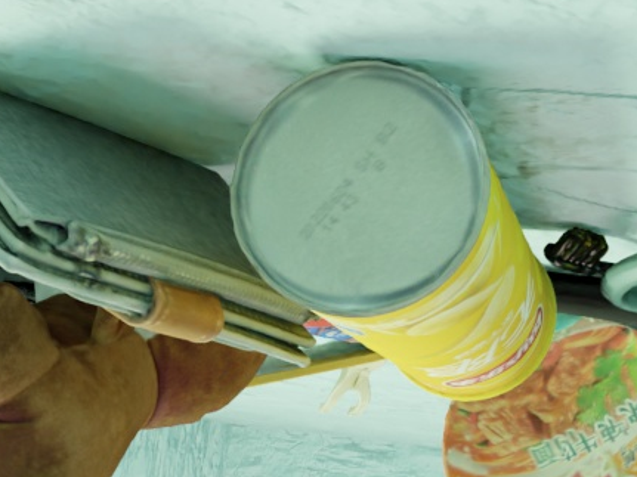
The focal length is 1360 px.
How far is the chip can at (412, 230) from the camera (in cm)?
44.9
